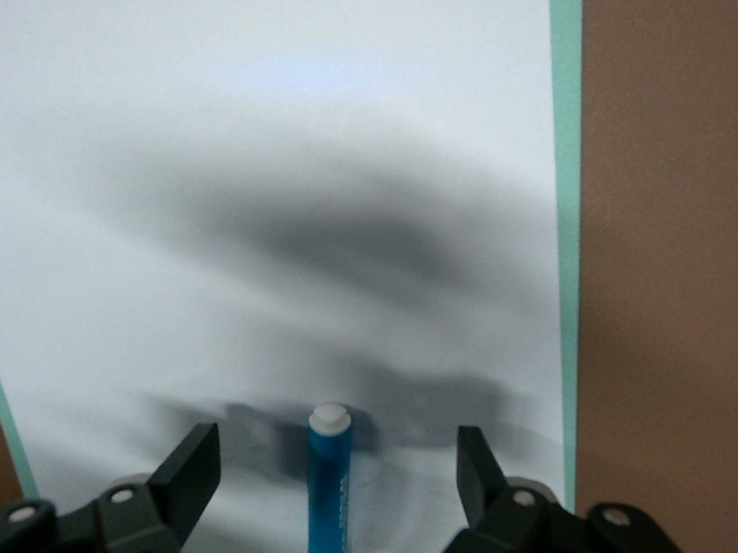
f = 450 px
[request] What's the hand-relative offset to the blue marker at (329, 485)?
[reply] 0.5cm to the left, 1.6cm down and 0.3cm back
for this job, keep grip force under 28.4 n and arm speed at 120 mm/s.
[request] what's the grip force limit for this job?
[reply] the grip force has to stay under 28.4 n.
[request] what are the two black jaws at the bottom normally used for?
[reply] gripping and holding things
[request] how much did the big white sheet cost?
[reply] i can't tell what it cost from a photo.
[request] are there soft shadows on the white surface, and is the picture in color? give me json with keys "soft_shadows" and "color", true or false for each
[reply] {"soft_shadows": true, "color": true}
